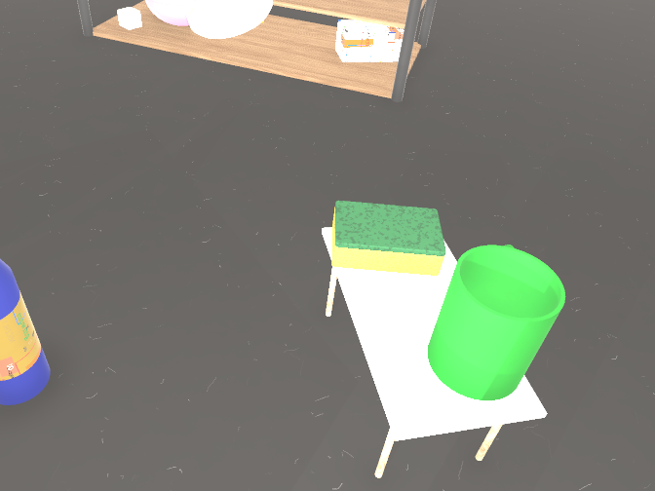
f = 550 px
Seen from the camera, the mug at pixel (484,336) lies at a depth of 40.1 centimetres.
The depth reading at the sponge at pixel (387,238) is 53.4 centimetres.
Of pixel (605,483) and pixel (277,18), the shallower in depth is pixel (605,483).
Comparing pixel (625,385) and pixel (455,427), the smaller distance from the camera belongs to pixel (455,427).
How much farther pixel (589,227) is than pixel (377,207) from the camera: 25.9 centimetres.
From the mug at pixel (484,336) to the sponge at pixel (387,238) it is 16.1 centimetres.
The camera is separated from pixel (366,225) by 54.5 centimetres.
